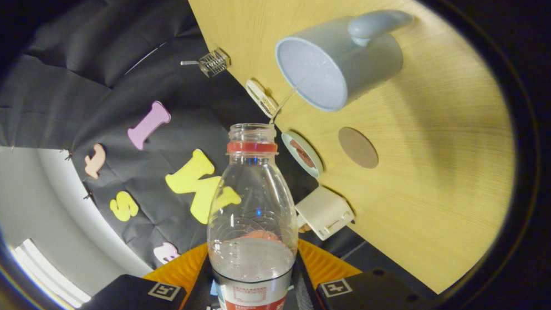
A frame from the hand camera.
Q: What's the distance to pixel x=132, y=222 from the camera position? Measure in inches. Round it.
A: 27
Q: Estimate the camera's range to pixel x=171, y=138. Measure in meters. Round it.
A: 0.76
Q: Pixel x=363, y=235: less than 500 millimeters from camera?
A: No
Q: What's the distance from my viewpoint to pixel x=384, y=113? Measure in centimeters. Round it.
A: 20
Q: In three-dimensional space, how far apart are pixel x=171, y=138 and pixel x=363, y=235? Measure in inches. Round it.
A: 41
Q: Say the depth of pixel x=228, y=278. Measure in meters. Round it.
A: 0.09
